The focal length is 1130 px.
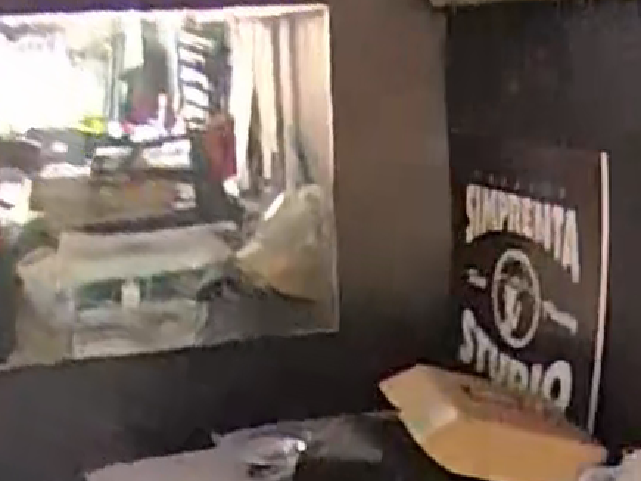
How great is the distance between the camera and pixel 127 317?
2.393 m

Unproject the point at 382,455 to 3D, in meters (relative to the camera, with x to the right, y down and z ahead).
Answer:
(0.083, 0.285, 1.524)

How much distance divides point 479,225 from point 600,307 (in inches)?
11.44

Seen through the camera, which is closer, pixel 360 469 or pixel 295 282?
pixel 360 469

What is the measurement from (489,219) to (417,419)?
432 millimetres

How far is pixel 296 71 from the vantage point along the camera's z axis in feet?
9.209

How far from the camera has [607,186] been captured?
1586 mm

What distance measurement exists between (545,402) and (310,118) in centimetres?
118.8

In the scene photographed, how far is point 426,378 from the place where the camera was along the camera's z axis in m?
1.627

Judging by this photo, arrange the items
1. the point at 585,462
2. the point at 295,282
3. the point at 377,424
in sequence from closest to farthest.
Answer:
the point at 585,462 → the point at 377,424 → the point at 295,282

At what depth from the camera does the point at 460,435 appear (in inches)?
59.69

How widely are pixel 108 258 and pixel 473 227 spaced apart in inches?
48.31

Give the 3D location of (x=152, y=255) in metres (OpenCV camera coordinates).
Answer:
(-0.418, 0.038, 2.828)

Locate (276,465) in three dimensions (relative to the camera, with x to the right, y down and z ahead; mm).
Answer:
(-64, 326, 1667)

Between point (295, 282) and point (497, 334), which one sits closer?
point (497, 334)

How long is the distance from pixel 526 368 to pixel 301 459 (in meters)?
0.420

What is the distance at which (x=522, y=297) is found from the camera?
69.93 inches

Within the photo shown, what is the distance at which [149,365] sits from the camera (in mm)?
2044

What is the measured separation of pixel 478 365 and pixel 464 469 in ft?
1.526

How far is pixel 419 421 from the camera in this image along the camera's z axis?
155.5cm

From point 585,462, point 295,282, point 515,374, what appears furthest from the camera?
point 295,282

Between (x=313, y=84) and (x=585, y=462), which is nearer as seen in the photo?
(x=585, y=462)

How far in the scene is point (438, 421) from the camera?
1.530m
